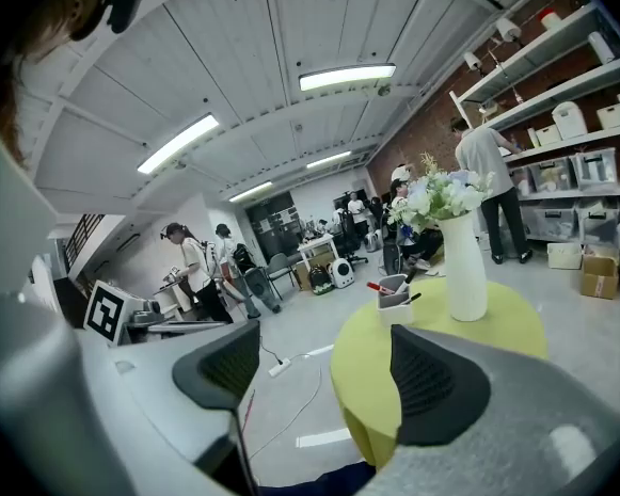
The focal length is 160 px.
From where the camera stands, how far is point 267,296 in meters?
2.314

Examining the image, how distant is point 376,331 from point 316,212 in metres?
4.281

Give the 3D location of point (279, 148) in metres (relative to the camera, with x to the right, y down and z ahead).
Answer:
(-0.679, -2.089, 3.102)

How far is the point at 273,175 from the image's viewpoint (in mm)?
3937

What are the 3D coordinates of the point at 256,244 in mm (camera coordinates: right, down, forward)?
(-1554, -93, 4629)

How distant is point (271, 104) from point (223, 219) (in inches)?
118.78

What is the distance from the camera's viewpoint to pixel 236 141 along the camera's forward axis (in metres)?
2.216

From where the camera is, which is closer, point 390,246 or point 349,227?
point 390,246

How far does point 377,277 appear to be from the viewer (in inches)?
83.27

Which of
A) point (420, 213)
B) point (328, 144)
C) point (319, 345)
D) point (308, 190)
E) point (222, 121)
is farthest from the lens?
point (308, 190)

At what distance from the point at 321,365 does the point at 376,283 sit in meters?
1.278

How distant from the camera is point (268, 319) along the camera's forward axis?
219.2cm

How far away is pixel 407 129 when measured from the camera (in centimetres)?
267.8

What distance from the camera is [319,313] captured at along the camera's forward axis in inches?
73.02

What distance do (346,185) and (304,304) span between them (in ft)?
11.924

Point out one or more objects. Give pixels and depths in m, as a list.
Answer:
- holder [394, 300]: 0.385 m

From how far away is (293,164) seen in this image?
3.894m
